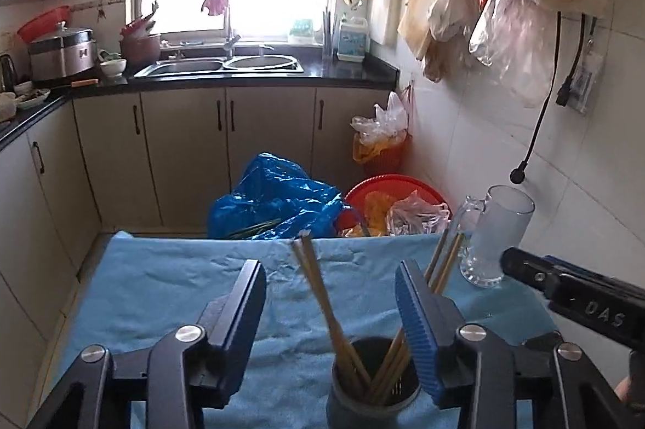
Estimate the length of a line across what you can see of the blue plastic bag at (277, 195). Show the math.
Actual size ≈ 29.5 cm
Endpoints: (224, 195), (343, 197)
Size in the image = √((343 − 224)² + (197 − 195)²) = 119 px
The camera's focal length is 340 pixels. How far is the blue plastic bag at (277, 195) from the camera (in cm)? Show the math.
Depth = focal length × actual size ÷ size in the image = 340 × 29.5 ÷ 119 = 84.3 cm
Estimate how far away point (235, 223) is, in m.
0.788
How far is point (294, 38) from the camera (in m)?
1.742
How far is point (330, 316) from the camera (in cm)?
24.7
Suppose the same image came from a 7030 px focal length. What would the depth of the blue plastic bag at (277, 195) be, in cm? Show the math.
Depth = focal length × actual size ÷ size in the image = 7030 × 29.5 ÷ 119 = 1742.7 cm
